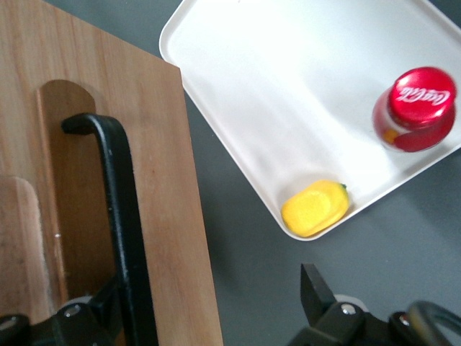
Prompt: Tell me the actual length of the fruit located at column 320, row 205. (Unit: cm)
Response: approx. 7.8 cm

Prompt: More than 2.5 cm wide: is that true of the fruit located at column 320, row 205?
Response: yes

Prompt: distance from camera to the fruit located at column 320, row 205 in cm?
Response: approx. 30.3 cm

